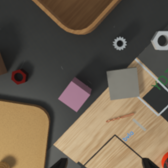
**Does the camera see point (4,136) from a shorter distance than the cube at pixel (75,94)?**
no

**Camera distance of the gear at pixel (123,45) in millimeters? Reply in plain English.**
The gear at pixel (123,45) sits about 340 mm away.

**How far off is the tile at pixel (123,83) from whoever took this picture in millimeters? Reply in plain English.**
I'd estimate 369 mm.

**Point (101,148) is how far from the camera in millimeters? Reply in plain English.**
Around 412 mm.

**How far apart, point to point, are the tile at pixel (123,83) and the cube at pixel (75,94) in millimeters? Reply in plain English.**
My estimate is 92 mm.

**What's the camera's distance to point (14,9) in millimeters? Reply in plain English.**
Roughly 370 mm from the viewpoint.

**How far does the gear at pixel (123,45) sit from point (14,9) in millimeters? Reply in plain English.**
The distance is about 205 mm.

